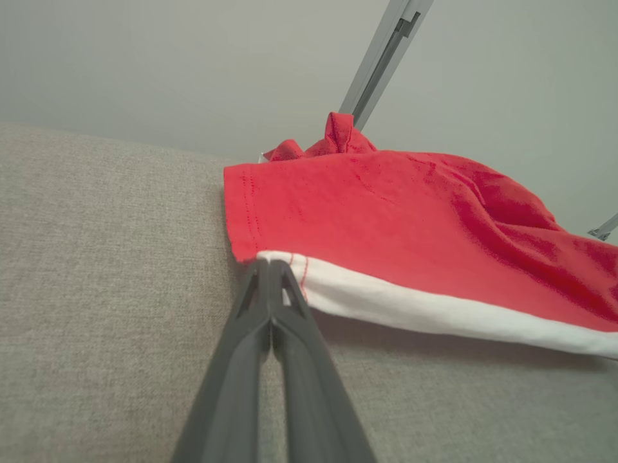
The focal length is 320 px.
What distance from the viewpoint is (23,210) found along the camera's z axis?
13.7 centimetres

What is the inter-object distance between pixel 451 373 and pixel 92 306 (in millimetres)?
173

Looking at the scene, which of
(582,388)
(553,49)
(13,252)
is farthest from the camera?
(553,49)

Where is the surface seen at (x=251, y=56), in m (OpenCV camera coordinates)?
(-0.085, -0.259, 0.470)

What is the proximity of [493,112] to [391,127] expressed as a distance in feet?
0.701

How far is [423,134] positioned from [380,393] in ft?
2.035

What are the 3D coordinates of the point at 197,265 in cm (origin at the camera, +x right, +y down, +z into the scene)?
(-5.6, 1.7, 15.4)

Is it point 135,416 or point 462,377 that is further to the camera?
point 462,377

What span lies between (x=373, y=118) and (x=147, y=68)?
39.3 cm

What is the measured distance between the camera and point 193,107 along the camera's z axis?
492 mm

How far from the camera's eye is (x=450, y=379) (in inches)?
6.41

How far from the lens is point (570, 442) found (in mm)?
164

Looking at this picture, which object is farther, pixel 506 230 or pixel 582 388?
pixel 506 230

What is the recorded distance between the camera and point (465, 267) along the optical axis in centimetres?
21.1

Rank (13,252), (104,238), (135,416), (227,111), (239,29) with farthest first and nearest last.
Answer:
(227,111) > (239,29) > (104,238) > (13,252) > (135,416)

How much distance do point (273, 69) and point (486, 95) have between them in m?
0.417

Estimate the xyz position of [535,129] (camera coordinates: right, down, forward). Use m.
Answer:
(0.487, -0.220, 0.724)

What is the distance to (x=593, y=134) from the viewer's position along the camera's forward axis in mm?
774

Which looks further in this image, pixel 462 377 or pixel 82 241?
pixel 462 377

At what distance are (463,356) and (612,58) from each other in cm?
79.4

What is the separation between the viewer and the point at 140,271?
5.40 inches

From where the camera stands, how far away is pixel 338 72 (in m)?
0.528

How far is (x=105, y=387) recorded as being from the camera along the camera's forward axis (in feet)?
0.318
